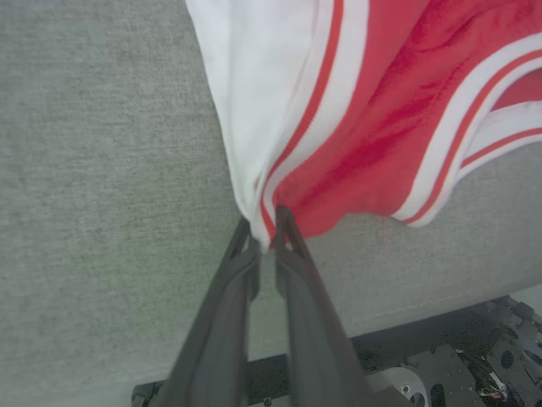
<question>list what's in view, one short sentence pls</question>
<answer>A gripper with two fingers, a piece of striped red and white fabric, a grey textured surface, and some dark hardware in the bottom right corner.</answer>
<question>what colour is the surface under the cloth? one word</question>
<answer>Grey</answer>
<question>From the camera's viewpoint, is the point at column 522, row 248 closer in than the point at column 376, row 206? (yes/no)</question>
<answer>No</answer>
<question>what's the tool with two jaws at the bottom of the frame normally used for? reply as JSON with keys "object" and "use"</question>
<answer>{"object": "gripper", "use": "grasping and holding things"}</answer>
